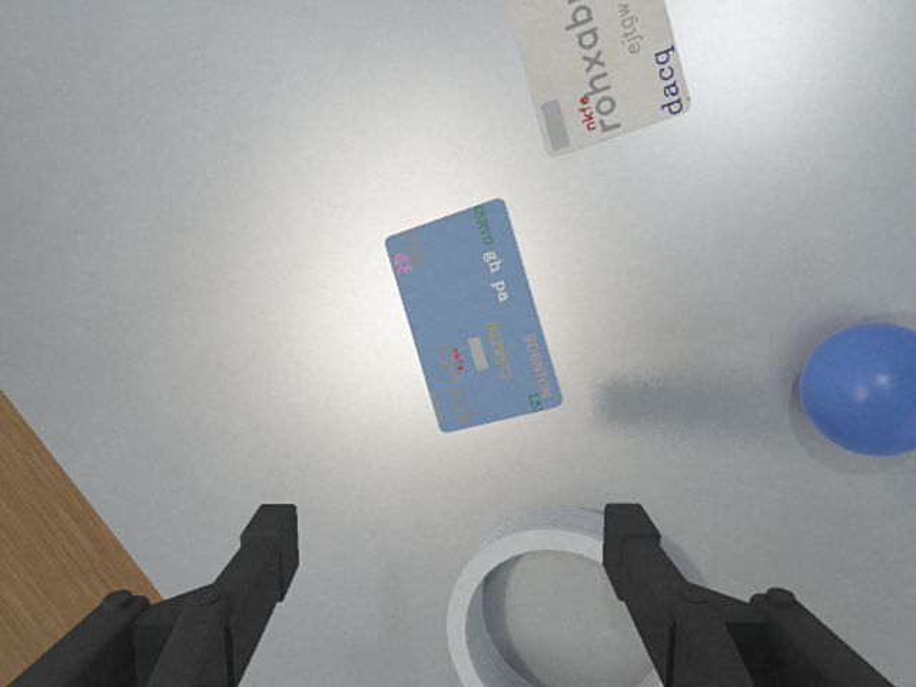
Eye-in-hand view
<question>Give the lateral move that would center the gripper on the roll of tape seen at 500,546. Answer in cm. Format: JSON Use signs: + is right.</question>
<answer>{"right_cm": 1.9}</answer>
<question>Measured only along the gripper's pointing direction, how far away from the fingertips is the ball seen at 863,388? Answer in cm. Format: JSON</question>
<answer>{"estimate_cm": 4.4}</answer>
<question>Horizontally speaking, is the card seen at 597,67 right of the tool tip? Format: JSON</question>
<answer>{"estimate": true}</answer>
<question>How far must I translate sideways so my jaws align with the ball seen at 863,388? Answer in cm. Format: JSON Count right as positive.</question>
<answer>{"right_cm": 12.2}</answer>
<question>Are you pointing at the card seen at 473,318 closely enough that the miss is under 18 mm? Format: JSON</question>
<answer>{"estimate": false}</answer>
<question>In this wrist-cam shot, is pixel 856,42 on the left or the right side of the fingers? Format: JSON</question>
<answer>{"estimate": "right"}</answer>
